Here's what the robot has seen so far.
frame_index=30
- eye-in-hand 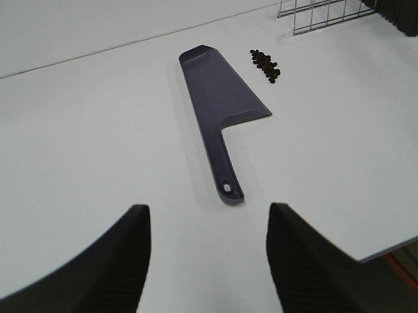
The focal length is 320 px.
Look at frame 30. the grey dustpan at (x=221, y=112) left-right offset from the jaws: right 3 cm
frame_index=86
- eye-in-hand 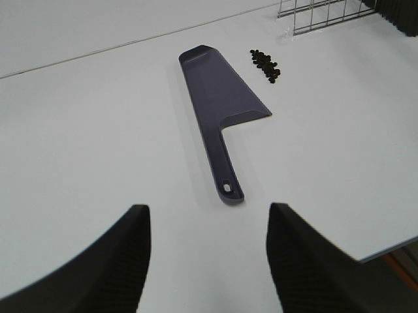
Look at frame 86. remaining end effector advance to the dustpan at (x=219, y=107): 41 cm
